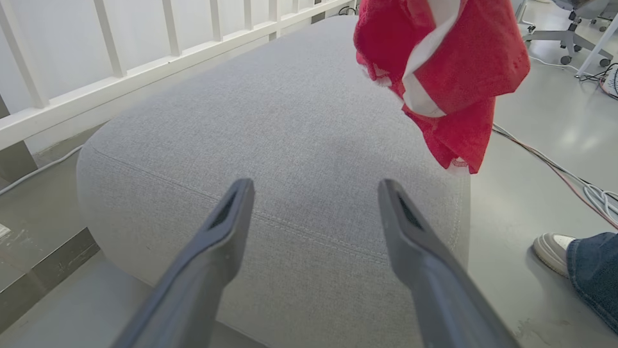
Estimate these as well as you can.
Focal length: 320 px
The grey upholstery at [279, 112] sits 45.8 centimetres from the camera.
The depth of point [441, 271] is 7.3 centimetres.
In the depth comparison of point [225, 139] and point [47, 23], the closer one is point [225, 139].
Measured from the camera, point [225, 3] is 110.6 centimetres away.
